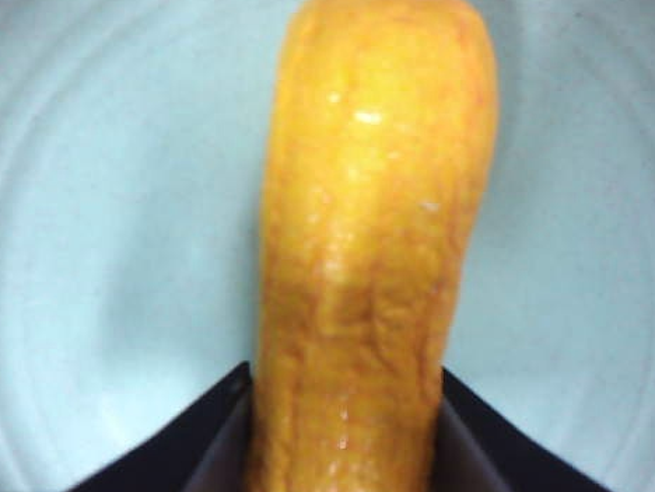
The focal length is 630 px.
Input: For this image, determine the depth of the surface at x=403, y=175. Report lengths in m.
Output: roughly 0.097m
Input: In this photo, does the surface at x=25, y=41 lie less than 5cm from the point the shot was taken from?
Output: nope
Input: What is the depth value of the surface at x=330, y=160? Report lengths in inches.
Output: roughly 3.9in
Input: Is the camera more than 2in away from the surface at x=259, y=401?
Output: yep
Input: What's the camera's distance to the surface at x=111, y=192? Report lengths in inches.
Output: roughly 5.3in
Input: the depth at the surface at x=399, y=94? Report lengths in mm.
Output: roughly 96mm
